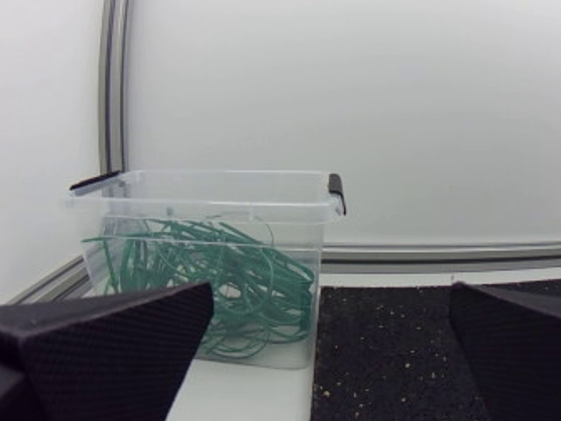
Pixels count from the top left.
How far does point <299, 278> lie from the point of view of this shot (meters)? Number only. 0.325
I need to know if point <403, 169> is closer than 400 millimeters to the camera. Nope
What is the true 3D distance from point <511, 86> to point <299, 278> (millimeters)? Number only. 511
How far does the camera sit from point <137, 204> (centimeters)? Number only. 31.9
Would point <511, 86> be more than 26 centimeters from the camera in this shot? Yep
